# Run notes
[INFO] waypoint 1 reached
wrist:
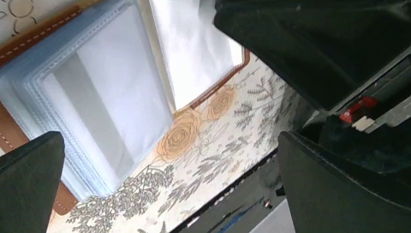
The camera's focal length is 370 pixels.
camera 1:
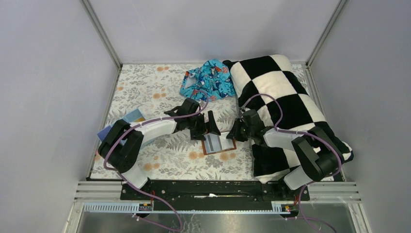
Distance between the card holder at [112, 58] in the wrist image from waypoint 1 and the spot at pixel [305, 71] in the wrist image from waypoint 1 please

about 10.2 cm

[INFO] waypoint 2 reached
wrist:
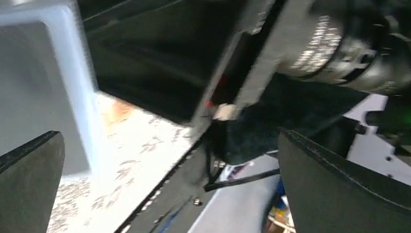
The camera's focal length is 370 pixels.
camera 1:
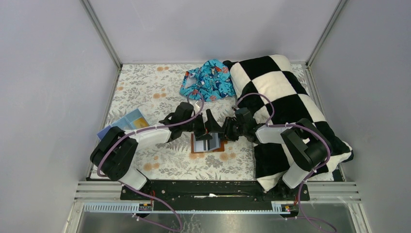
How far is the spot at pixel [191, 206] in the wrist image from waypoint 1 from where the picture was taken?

about 33.0 cm

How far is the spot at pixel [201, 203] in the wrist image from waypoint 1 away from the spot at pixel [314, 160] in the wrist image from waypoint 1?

about 23.8 cm

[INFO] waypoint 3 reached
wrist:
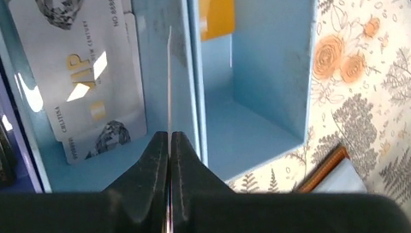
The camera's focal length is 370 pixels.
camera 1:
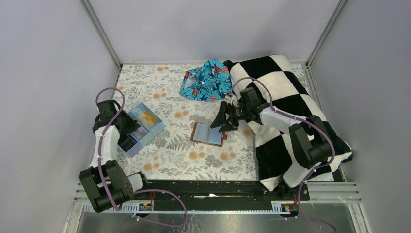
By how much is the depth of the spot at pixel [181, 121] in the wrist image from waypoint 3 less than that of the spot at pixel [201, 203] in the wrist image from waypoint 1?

15.3 cm

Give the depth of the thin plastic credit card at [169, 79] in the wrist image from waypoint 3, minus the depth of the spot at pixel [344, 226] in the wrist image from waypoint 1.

9.0 cm

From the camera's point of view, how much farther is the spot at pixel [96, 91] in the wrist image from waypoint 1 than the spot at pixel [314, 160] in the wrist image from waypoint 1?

about 4.4 cm

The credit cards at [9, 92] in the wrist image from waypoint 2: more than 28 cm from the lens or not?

no

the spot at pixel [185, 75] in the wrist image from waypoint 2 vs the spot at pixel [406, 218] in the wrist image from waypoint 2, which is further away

the spot at pixel [185, 75] in the wrist image from waypoint 2

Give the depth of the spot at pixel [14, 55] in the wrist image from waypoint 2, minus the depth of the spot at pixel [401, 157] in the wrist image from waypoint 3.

-32.7 cm

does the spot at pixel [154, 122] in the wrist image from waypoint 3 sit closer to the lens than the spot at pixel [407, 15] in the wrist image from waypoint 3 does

yes

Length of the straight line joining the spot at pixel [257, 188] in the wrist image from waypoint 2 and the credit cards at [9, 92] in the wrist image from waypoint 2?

about 63.9 cm

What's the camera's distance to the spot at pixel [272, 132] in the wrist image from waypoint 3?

about 23.6 cm

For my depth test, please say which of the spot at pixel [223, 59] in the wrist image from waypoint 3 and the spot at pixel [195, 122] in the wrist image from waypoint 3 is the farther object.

the spot at pixel [223, 59] in the wrist image from waypoint 3

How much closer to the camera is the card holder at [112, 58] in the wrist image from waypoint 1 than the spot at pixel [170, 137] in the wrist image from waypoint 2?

19.6 cm

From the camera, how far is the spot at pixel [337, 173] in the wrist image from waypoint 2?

about 10.0 cm

